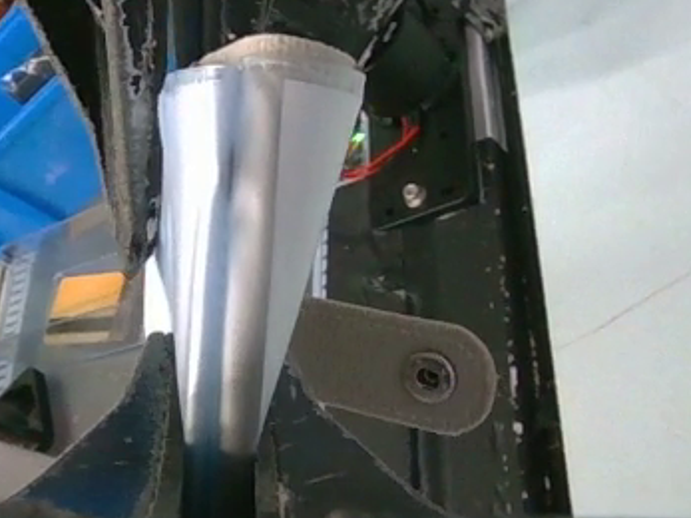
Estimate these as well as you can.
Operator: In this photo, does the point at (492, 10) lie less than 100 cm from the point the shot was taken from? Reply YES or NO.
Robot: YES
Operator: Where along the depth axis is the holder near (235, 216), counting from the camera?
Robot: About 9.8 cm
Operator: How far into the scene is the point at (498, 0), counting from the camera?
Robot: About 57.2 cm
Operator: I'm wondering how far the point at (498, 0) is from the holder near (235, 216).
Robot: About 51.3 cm
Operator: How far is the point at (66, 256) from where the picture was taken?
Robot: About 74.0 cm
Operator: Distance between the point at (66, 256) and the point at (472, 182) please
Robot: About 39.7 cm
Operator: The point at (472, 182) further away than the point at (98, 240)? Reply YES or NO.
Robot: NO
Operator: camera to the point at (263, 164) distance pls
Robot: About 9.8 cm
